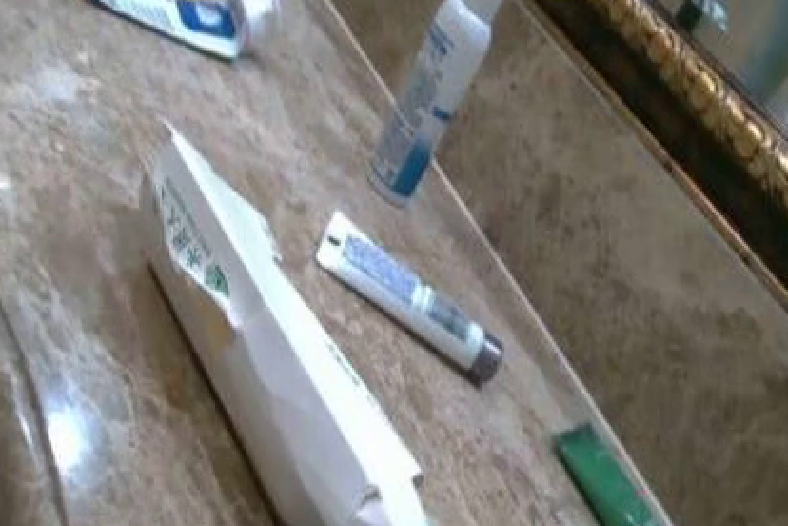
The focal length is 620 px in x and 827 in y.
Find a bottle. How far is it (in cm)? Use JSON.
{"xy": [455, 42], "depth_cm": 40.4}
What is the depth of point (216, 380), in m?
0.231
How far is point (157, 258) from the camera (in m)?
0.253
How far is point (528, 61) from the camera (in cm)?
50.2
